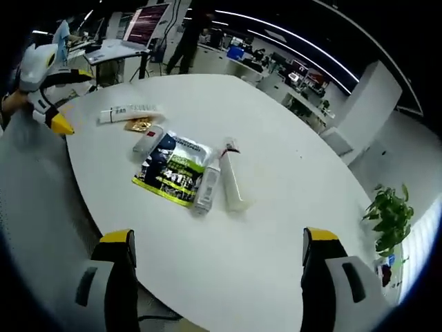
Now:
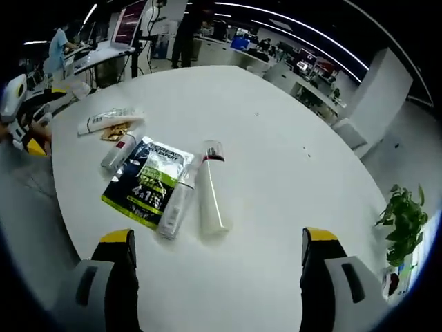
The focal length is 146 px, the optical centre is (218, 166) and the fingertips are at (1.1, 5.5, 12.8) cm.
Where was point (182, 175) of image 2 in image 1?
[208, 162]
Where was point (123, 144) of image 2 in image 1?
[154, 133]
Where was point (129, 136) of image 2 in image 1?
[158, 128]
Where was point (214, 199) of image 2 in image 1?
[235, 183]
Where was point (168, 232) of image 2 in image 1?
[206, 204]
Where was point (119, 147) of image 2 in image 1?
[150, 136]
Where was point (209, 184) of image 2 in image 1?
[230, 170]
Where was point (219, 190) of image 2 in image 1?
[239, 175]
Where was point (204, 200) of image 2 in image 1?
[227, 182]
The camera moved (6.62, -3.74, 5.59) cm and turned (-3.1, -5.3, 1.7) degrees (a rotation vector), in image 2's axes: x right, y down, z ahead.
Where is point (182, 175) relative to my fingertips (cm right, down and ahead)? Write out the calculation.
Same point in image 1: (208, 162)
Lens distortion: small
Corrected for the turn = (208, 162) rotated by (3.1, 5.3, -1.7) degrees = (221, 154)
Parallax in x = 221 - 182 = 39 px
Pixels from centre = 221 - 218 = 3 px
Depth = (focal length * move right - pixels from centre * move ahead) / parallax = (146 * 6.62 - 3 * 5.59) / 39 = (966.52 - 16.77) / 39 = 949.75 / 39 = 24.4 cm
Right of the camera ~ -6.2 cm
Down from the camera ~ 1.5 cm
Offset = (right, down, depth) - fingertips = (-6.2, 1.5, 24.4) - (1.1, 5.5, 12.8) = (-7.3, -4.0, 11.6) cm
Would the fingertips close on that exact spot? no
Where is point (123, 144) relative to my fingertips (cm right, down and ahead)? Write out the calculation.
Same point in image 1: (154, 133)
Lens distortion: too large to triangulate
Depth ~ 22.7 cm
Right of the camera ~ -17.5 cm
Down from the camera ~ -4.1 cm
Offset = (right, down, depth) - fingertips = (-17.5, -4.1, 22.7) - (1.1, 5.5, 12.8) = (-18.6, -9.6, 9.9) cm
Would the fingertips close on that exact spot? no
